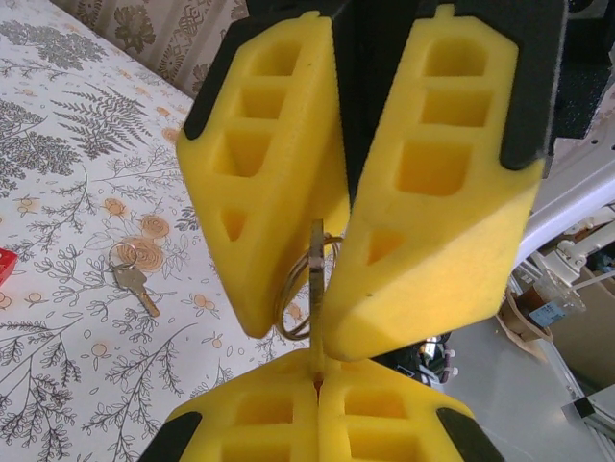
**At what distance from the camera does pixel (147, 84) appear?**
54.1 cm

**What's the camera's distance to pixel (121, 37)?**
60.3 cm

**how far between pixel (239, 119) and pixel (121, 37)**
67.4 cm

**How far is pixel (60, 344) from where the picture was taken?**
23.7 cm

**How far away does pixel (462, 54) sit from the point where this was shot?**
6.9 cm

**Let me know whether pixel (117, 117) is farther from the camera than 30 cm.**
yes

